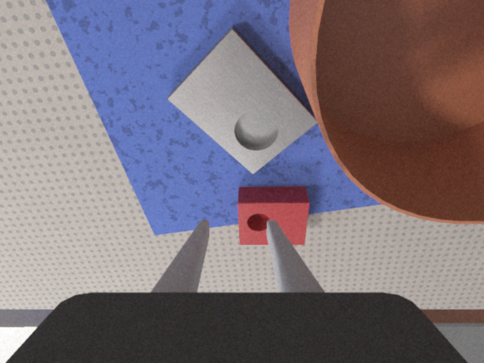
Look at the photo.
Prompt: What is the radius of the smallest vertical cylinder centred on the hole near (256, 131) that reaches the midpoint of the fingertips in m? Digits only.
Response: 0.02

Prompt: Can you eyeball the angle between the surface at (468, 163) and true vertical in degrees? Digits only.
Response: 0

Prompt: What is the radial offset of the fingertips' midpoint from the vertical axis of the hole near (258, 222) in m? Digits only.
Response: 0.10

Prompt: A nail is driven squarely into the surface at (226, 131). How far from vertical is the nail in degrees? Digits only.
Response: 0

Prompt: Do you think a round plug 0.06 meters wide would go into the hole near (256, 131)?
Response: No

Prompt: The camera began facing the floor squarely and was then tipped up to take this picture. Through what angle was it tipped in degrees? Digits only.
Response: 34

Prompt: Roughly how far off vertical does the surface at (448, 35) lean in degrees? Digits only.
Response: 90

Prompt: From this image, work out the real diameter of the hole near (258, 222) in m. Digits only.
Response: 0.02

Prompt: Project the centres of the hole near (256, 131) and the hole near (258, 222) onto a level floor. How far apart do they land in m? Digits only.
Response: 0.09

